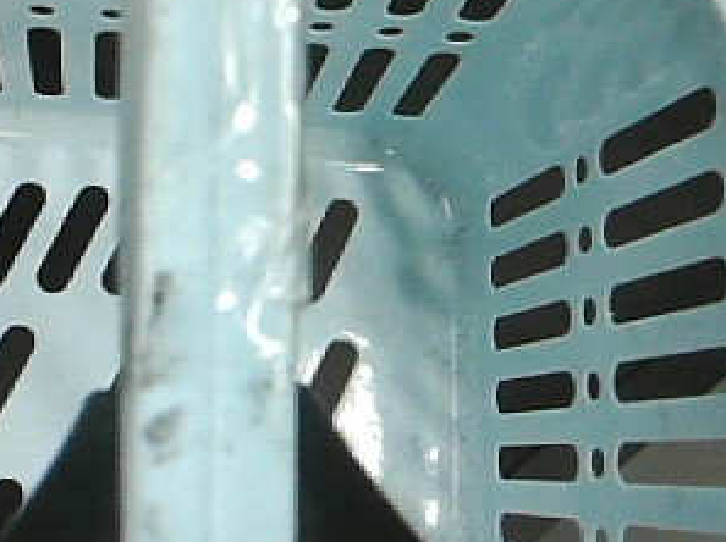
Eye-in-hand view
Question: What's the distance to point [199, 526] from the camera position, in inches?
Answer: 3 in

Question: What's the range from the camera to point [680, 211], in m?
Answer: 0.26 m

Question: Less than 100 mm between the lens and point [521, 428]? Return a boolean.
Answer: false

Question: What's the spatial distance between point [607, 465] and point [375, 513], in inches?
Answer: 7 in

